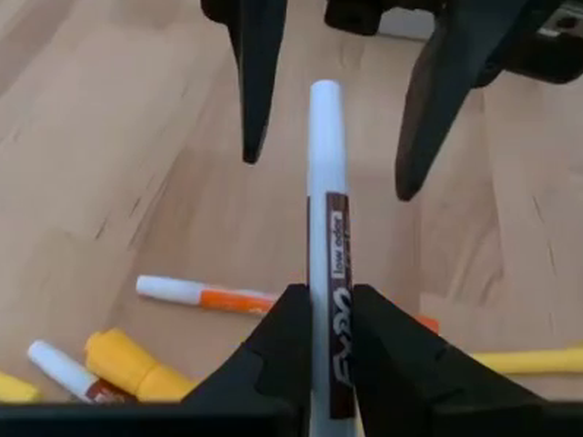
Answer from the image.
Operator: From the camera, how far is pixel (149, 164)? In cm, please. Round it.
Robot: Its depth is about 26 cm.
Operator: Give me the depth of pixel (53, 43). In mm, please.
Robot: It's 306 mm away.
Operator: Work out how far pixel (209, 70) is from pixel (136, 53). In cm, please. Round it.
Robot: Estimated: 5 cm.
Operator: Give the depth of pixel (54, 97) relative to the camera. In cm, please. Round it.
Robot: Approximately 28 cm.
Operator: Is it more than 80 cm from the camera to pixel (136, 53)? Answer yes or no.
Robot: no
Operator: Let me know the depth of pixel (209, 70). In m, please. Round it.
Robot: Depth: 0.31 m.
